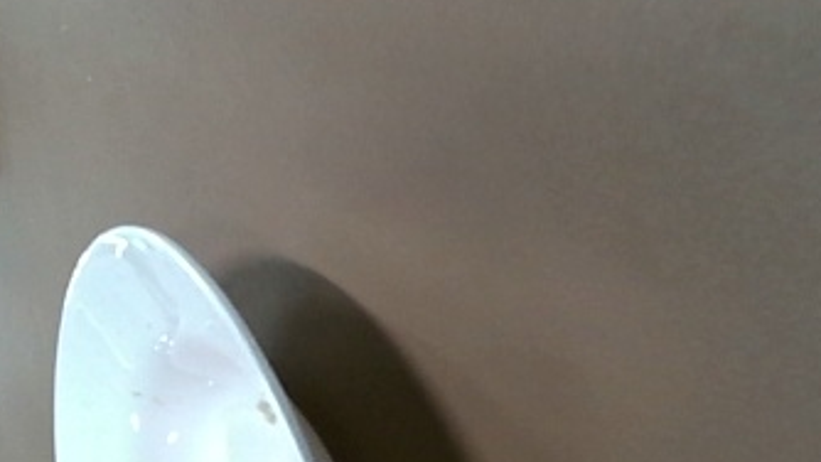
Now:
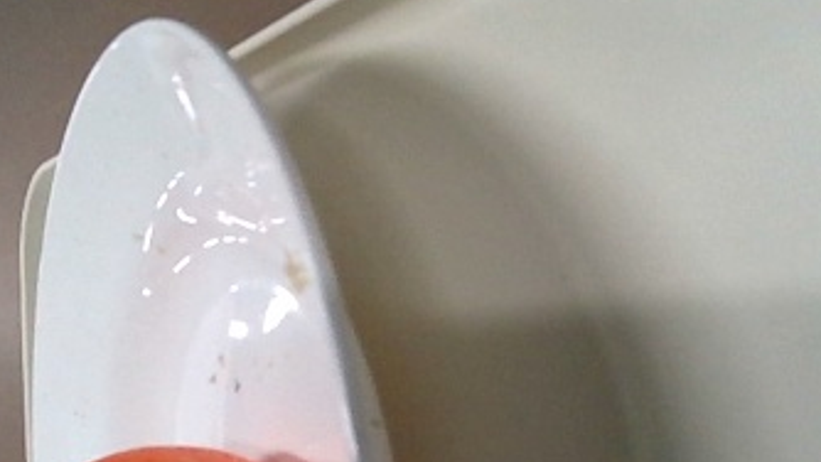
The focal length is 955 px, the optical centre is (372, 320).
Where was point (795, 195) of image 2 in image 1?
out of view
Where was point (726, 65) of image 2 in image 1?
out of view
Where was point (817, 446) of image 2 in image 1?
out of view
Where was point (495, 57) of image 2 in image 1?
out of view
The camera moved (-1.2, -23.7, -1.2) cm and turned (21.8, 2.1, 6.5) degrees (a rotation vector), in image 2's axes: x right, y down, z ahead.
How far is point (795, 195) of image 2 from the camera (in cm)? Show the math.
Same point in image 1: out of view, so can't triangulate
Depth by eye ≈ 12.8 cm
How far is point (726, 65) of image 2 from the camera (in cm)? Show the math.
Same point in image 1: out of view, so can't triangulate
Depth by eye ≈ 13.7 cm
